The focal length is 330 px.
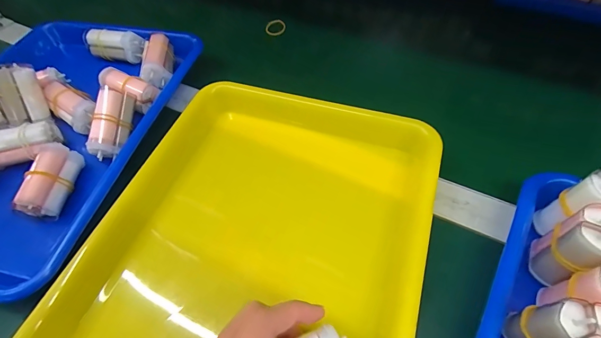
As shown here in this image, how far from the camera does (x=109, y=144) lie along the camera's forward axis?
311 millimetres

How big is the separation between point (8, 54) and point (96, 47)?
0.124 m

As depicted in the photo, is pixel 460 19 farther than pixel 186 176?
Yes

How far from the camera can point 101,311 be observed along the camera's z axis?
256 mm

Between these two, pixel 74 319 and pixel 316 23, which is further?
pixel 316 23

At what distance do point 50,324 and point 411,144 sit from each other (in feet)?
1.039

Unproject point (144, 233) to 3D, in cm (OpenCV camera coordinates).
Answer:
(-13.9, 5.8, 29.2)

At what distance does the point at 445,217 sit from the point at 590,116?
41.3 centimetres

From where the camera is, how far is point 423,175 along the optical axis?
0.908 feet

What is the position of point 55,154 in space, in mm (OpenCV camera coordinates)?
(-224, -13, 299)

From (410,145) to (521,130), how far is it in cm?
38.2

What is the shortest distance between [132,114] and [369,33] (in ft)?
1.621

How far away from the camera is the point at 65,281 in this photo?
0.239 metres

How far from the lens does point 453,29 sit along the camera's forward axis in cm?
57.7

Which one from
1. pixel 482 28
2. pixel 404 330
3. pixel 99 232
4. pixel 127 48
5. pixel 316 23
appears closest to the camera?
pixel 404 330

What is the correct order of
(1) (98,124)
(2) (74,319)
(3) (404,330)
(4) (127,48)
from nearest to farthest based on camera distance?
(3) (404,330) < (2) (74,319) < (1) (98,124) < (4) (127,48)

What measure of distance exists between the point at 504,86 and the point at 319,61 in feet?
1.179

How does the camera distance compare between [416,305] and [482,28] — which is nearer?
[416,305]

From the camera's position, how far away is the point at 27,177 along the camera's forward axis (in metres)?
0.280

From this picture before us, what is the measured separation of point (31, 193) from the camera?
0.912 ft

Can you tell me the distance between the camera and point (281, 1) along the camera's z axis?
0.682m

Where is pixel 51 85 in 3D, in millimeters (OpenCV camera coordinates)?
(-265, -89, 347)

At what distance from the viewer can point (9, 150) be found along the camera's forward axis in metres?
0.317
